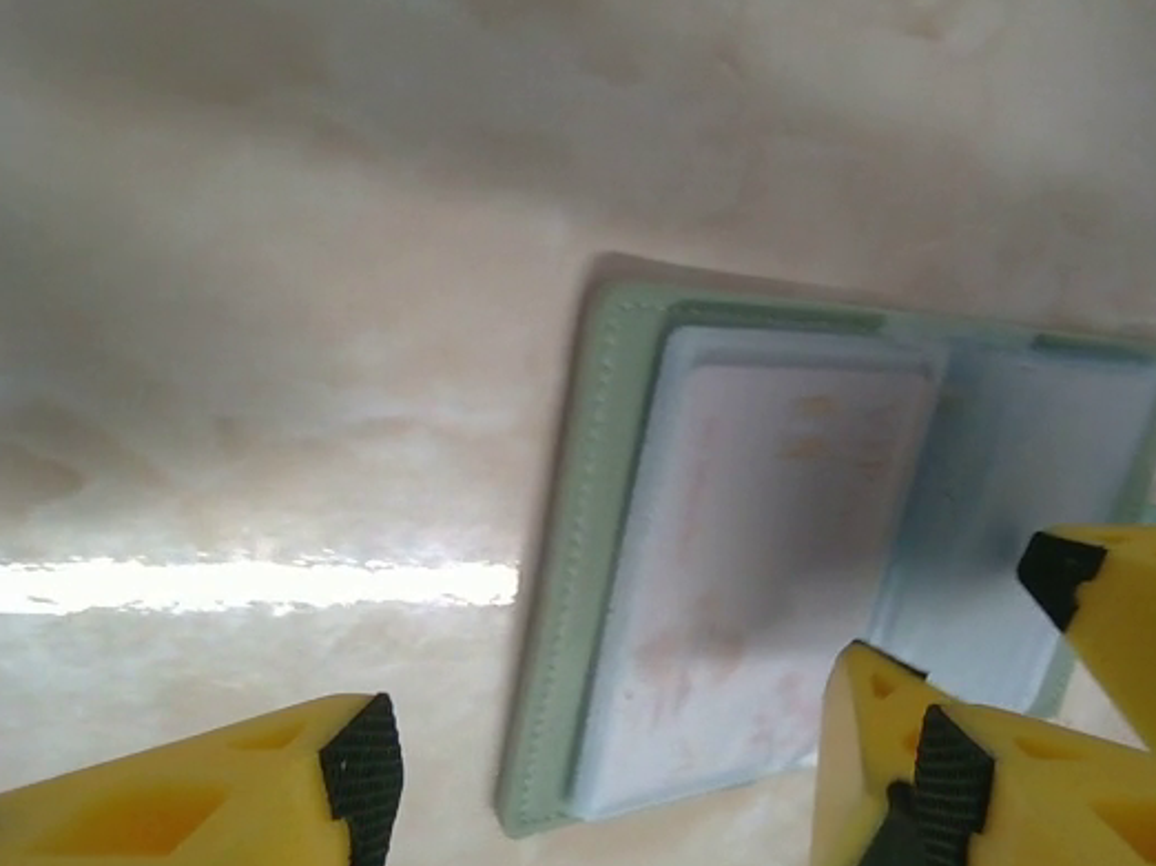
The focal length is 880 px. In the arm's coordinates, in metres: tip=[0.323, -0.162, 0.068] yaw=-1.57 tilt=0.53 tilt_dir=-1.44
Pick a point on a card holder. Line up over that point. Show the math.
Card holder: at (796, 481)
Where the gripper would land: (485, 525)
Gap right in the image ≈ 0.054 m
Gap up in the image ≈ -0.002 m
Image right, in the arm's axes = (cos(yaw), sin(yaw)) = (cos(-1.57), sin(-1.57)) = (0.001, -1.000)
Image up, in the arm's axes = (-sin(yaw), cos(yaw)) = (1.000, 0.001)
Move = gap right × image right + gap up × image up = 0.054 × (0.001, -1.000) + (-0.002) × (1.000, 0.001) = (-0.002, -0.054) m
Goal = tip + move = (0.323, -0.162) + (-0.002, -0.054) = (0.321, -0.216) m
Length of the move = √((-0.002)² + (-0.054)²) = 0.054 m
Lined up to begin with (within 0.02 m)? 0.054 ≥ 0.02, so no
